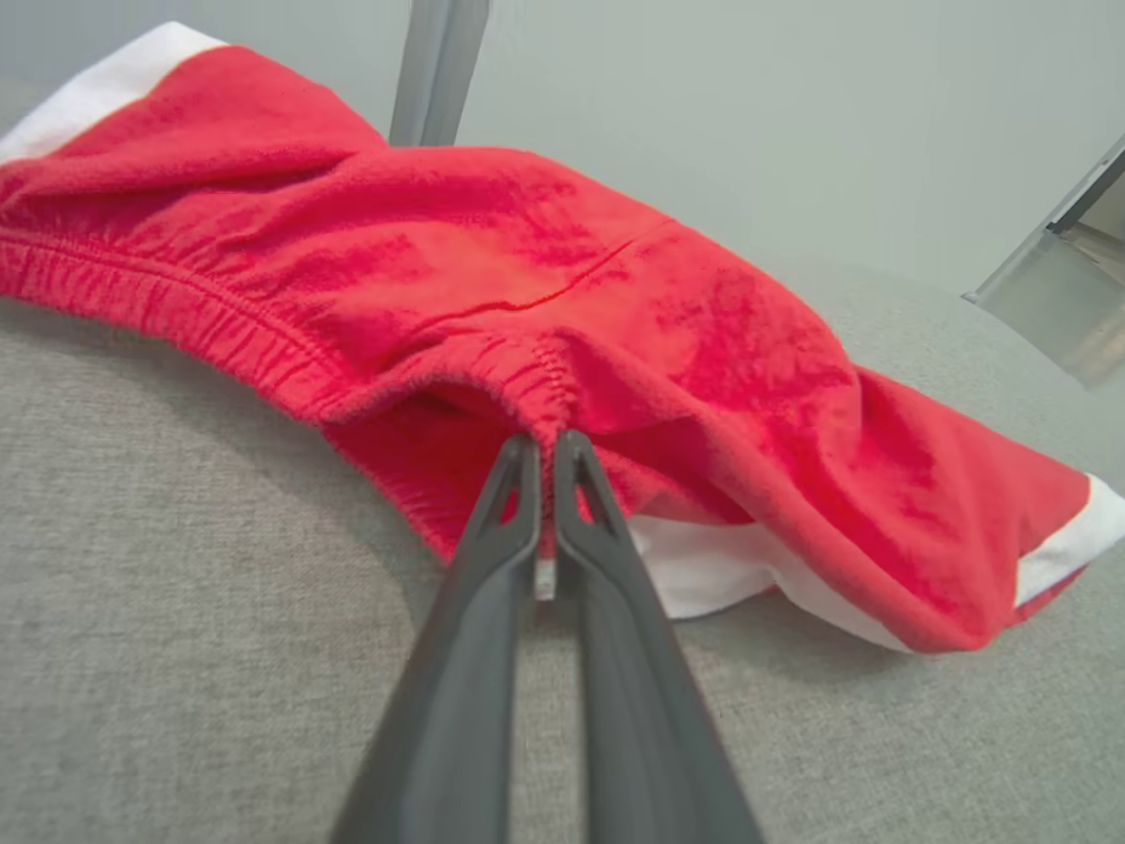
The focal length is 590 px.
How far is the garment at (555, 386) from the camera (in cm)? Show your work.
True size: about 29.4 cm
Edges: (47, 99), (997, 636)
Size in pixels = sqrt((997 - 47)^2 + (636 - 99)^2) = 1091 px
Depth = focal length * true size / size in pixels = 590 * 29.4 / 1091 = 15.9 cm
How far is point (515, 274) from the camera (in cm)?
16.7
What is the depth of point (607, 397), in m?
0.135
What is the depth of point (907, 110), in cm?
73.0
